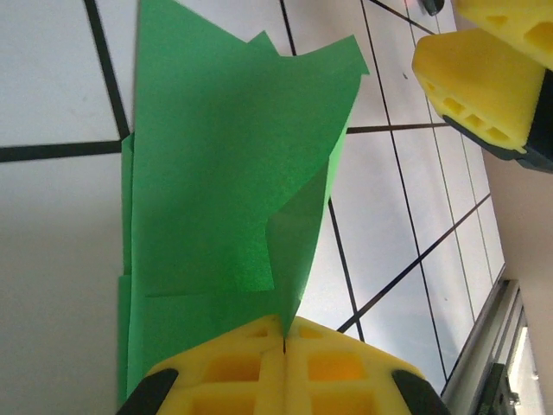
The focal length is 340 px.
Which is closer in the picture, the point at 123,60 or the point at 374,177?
the point at 123,60

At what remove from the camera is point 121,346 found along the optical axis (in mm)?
95

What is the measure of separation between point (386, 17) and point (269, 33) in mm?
165

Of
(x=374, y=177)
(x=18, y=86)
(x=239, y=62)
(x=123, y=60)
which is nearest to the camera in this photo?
(x=18, y=86)

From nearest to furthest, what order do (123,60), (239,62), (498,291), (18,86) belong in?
(18,86) < (123,60) < (239,62) < (498,291)

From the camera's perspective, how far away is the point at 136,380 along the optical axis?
0.097 m

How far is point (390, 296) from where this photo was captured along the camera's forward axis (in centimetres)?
21.6

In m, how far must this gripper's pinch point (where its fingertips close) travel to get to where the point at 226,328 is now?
0.026

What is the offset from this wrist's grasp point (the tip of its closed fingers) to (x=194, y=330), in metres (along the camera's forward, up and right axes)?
(0.015, -0.005, -0.027)

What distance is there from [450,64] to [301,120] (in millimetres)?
68

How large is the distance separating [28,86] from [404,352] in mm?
233

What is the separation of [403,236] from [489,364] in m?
0.225

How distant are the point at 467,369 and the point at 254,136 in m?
0.295

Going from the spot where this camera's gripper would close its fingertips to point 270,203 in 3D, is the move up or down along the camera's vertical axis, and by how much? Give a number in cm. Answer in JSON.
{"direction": "up", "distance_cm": 3.6}

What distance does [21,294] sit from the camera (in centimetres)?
8.1

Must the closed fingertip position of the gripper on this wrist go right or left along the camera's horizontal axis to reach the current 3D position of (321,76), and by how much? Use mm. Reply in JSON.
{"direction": "right", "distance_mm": 20}

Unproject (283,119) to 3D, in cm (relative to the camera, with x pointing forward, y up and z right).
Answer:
(14.4, 3.8, 0.4)

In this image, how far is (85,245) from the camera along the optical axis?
0.092 meters

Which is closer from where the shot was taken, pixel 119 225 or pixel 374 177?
pixel 119 225

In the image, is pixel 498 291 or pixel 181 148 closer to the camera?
pixel 181 148

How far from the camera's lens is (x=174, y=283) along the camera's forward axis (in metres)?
0.108

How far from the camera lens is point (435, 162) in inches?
12.48

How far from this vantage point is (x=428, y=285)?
262mm

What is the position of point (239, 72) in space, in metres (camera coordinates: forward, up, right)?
(0.139, 0.056, -0.014)

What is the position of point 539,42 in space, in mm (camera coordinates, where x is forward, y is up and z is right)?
(100, 49, 78)

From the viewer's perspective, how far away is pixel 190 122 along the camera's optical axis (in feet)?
0.397

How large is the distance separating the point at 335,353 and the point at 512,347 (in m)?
0.494
